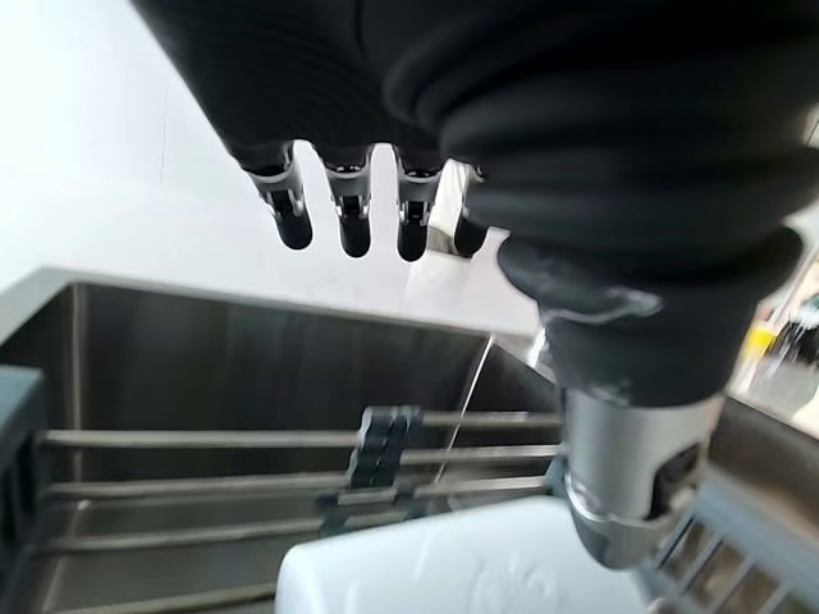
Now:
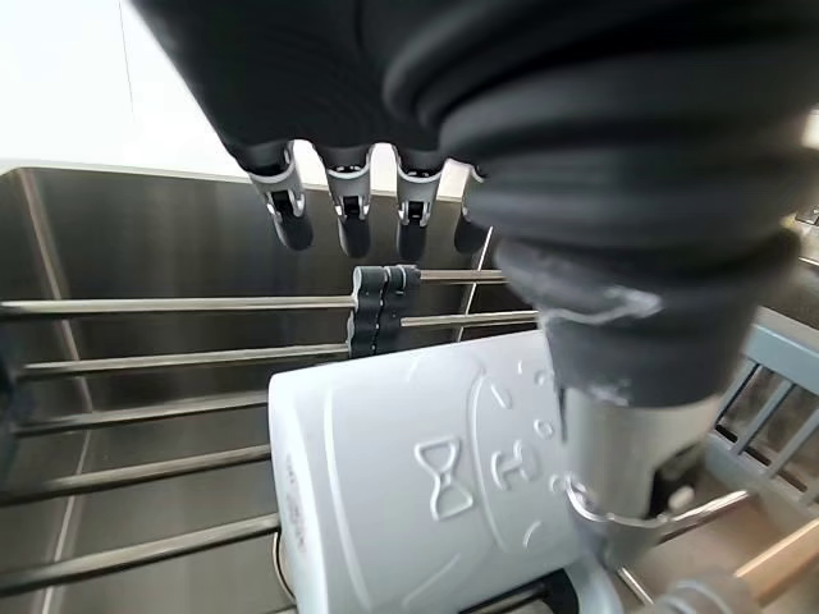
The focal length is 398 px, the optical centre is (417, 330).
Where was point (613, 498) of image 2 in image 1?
on the gripper
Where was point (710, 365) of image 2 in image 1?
on the gripper
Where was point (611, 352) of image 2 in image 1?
on the gripper
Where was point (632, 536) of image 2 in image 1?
on the gripper
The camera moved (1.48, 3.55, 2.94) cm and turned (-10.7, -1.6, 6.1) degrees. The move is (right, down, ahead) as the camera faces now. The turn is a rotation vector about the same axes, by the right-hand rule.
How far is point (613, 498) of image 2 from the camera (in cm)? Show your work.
Match in image 1: it moves with the camera, so can't triangulate
Depth by eye ~ 7.9 cm
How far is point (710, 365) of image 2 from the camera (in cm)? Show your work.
Match in image 1: it moves with the camera, so can't triangulate
Depth by eye ~ 6.1 cm
